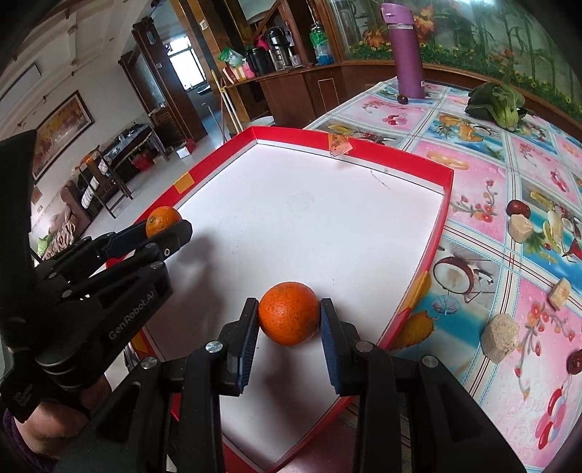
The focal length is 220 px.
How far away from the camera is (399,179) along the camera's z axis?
18.8 centimetres

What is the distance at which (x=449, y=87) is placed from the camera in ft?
1.152

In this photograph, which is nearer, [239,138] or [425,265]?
[425,265]

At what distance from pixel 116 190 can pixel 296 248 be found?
4395 millimetres

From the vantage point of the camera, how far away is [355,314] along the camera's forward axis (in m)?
0.126

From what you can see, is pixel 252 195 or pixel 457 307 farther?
pixel 252 195

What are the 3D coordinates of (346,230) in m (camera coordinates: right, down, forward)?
(0.045, -0.012, 0.167)

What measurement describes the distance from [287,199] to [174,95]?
360.8cm

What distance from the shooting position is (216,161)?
0.867 feet

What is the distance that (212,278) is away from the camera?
17.0 cm

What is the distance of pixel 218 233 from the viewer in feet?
0.655

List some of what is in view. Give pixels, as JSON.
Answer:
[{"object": "fruit-print tablecloth", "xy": [484, 171]}]

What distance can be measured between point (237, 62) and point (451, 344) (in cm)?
196.4

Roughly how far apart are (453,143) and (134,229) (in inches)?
14.31

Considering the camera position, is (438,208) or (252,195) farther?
(252,195)

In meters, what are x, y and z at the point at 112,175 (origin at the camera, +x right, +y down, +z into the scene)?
(-2.420, -0.975, 2.276)

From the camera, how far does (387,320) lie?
0.119 meters

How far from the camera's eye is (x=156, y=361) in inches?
2.48
